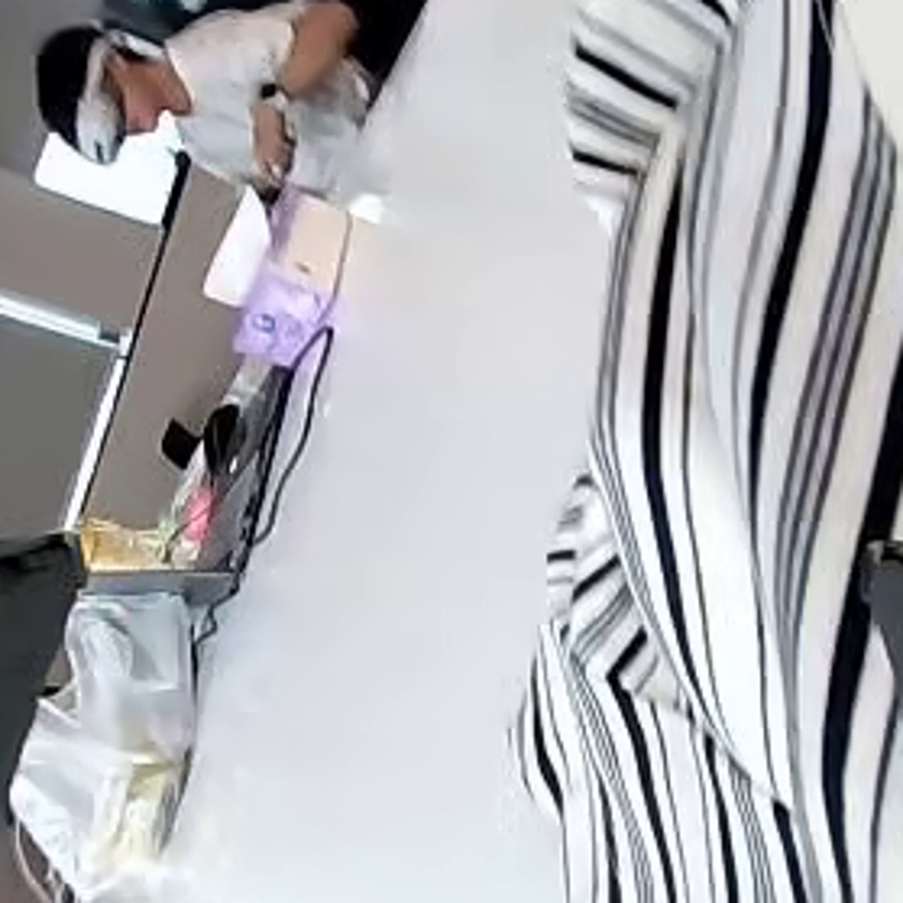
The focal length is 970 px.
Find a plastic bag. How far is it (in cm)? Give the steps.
Position in the image: (101, 762)
Opposite edges: (71, 887), (142, 598)
Size in the image = sqrt((142 - 71)^2 + (887 - 598)^2) = 298 px
True size ≈ 25.4 cm
Depth = focal length * true size / size in the image = 970 * 25.4 / 298 = 82.7 cm
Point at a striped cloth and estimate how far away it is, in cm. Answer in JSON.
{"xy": [823, 390], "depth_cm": 17.2}
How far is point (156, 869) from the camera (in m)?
0.861
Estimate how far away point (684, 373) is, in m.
0.208
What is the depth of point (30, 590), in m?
0.089
